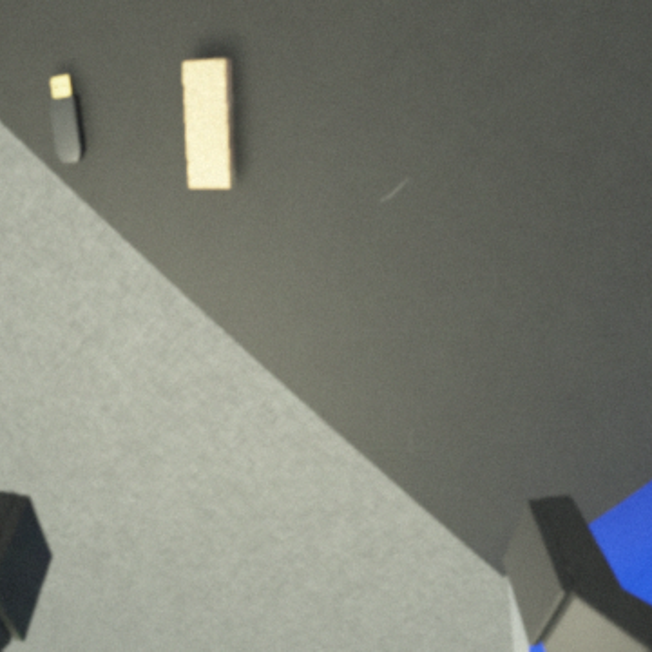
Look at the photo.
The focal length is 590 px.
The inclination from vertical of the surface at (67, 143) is 89 degrees.
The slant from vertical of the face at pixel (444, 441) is 90 degrees.
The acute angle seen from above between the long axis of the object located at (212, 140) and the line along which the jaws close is 88 degrees.
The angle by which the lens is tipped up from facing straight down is 24 degrees.
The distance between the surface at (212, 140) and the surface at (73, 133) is 8.5 centimeters.
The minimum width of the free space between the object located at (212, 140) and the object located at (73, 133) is 6.6 centimeters.
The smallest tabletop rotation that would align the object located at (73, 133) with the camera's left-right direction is 87 degrees.
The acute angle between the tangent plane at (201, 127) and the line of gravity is 90 degrees.
